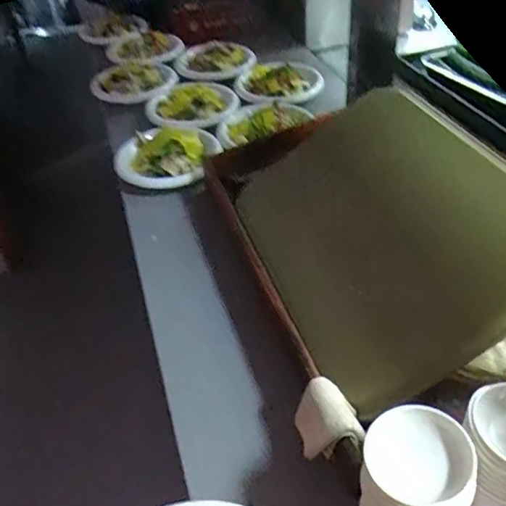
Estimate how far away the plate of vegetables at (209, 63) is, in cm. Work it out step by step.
Edges: (176, 59), (255, 64)
Physical size ≈ 21.0 cm
Size in pixels = √((255 − 176)² + (64 − 59)²) = 79 px
Focal length ≈ 520 px
Distance = focal length × physical size / size in pixels = 520 × 21.0 / 79 = 138.2 cm
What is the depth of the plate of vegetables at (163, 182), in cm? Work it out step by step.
Edges: (117, 150), (222, 150)
Physical size ≈ 21.5 cm
Size in pixels = 222 − 117 = 105 px
Distance = focal length × physical size / size in pixels = 520 × 21.5 / 105 = 106.5 cm
